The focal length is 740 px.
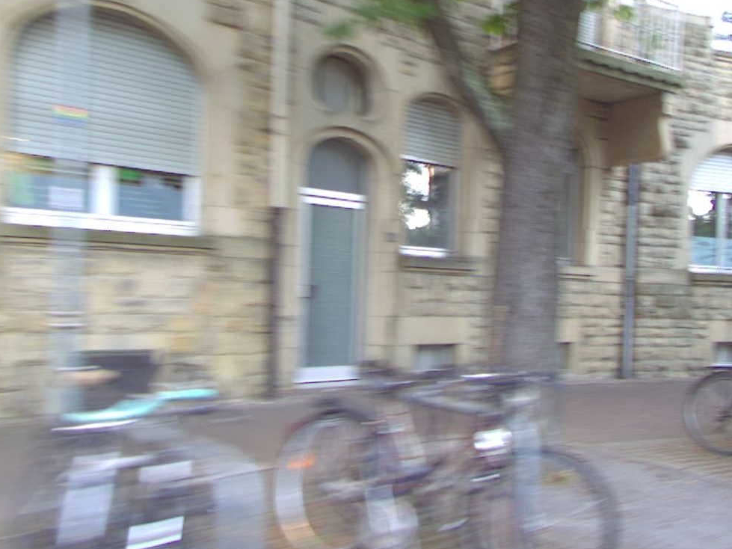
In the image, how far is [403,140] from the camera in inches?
368

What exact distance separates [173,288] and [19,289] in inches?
57.7

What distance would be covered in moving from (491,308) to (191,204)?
11.8 feet

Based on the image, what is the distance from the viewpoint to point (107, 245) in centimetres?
681

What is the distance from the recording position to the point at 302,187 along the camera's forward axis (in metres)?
8.41

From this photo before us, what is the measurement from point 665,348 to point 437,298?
4.39 metres

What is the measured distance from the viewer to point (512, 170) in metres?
5.65

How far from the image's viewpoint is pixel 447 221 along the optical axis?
34.6 ft

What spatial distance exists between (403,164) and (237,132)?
2.37 m

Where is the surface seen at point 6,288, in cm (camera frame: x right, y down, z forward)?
(-309, 11, 616)

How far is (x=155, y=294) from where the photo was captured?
282 inches

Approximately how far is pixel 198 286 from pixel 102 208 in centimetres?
119

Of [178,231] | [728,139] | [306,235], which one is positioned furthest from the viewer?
[728,139]

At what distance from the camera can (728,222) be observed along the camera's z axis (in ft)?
42.0

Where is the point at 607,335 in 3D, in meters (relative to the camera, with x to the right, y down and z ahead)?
(3.66, 0.90, 11.59)

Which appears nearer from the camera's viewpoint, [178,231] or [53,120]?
[53,120]

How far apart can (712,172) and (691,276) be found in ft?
5.93

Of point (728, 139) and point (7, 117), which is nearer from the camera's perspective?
point (7, 117)

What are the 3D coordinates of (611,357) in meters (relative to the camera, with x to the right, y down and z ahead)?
(3.73, 1.23, 11.61)

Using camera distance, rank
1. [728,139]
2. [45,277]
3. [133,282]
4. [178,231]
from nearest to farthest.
[45,277]
[133,282]
[178,231]
[728,139]

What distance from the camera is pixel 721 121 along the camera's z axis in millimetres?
12395

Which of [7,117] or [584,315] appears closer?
[7,117]

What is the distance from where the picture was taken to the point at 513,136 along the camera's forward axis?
5.65 metres
